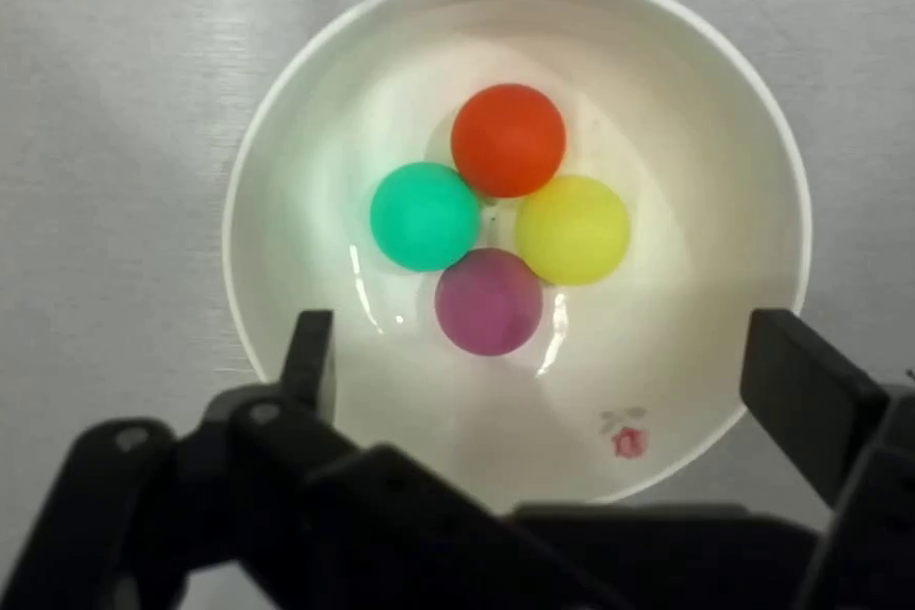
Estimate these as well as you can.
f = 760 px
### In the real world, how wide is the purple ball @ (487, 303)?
3.9 centimetres

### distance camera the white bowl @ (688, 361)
25.0 centimetres

